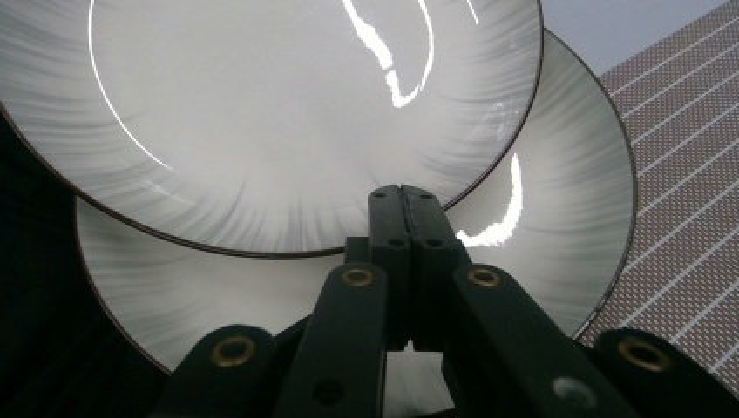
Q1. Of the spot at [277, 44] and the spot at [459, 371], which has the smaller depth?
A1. The spot at [459, 371]

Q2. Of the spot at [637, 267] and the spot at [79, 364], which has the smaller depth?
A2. The spot at [637, 267]

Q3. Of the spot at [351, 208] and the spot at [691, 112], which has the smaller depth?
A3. The spot at [351, 208]

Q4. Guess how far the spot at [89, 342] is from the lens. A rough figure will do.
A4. ~21 cm

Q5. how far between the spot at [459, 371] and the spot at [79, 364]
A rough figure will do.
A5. ~22 cm

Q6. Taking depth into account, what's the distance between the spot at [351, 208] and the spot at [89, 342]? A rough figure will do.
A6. ~18 cm

